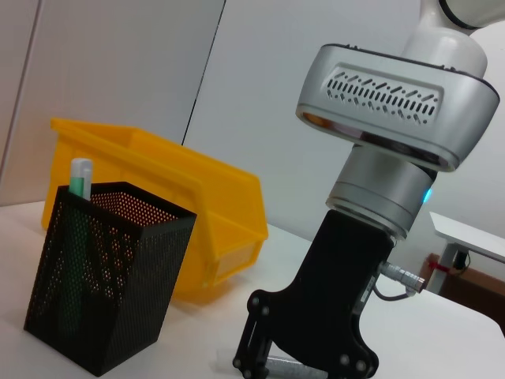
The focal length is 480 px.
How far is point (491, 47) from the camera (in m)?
2.46
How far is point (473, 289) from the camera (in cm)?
225.8
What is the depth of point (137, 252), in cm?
30.8
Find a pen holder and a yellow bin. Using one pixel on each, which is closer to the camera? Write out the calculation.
Pen holder: at (114, 246), depth ≈ 31.1 cm
Yellow bin: at (223, 193), depth ≈ 56.4 cm
Comparison: 31.1 < 56.4
Closer: pen holder
